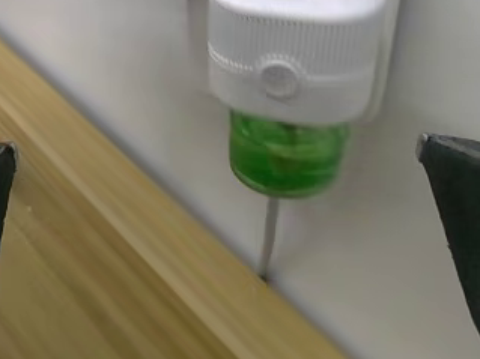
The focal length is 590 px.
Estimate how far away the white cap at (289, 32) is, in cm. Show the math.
Real size: about 5.3 cm
Endpoints: (209, 27), (381, 39)
Size in the image = sqrt((381 - 209)^2 + (39 - 27)^2) = 172 px
Depth = focal length * real size / size in the image = 590 * 5.3 / 172 = 18.2 cm
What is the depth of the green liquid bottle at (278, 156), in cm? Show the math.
Real size: about 4.1 cm
Endpoints: (231, 151), (340, 164)
Size in the image = sqrt((340 - 231)^2 + (164 - 151)^2) = 110 px
Depth = focal length * real size / size in the image = 590 * 4.1 / 110 = 22.0 cm
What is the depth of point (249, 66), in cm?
18.4
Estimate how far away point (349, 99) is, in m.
0.19
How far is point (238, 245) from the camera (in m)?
0.43
